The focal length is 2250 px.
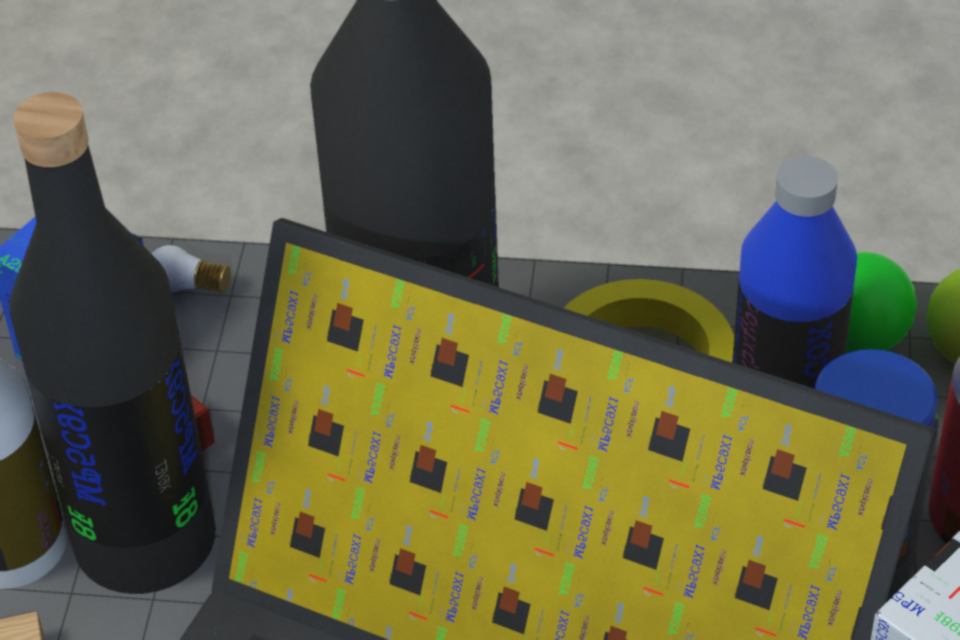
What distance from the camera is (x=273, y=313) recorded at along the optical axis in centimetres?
110.3

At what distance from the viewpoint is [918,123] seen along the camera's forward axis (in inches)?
106.20

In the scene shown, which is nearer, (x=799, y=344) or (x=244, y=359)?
(x=799, y=344)

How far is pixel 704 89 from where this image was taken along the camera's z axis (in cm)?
275.1

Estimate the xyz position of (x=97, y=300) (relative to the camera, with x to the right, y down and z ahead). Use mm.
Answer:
(-175, -9, 1026)

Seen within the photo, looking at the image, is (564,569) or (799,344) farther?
(799,344)

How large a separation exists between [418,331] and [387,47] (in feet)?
0.447

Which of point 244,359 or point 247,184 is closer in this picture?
point 244,359

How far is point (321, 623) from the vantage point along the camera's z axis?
1137mm

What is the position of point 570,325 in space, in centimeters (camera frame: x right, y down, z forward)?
(4.2, 0.3, 104.3)

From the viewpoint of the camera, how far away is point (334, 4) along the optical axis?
288.3cm

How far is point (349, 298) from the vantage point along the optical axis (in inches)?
42.68

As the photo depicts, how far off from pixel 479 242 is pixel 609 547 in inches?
6.84

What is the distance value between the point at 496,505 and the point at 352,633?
11.2 cm

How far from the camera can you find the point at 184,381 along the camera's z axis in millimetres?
1101

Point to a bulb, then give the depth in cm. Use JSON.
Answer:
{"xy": [192, 271], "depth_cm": 130.1}

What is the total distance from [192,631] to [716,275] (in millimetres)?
381

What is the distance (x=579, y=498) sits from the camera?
1.062 m
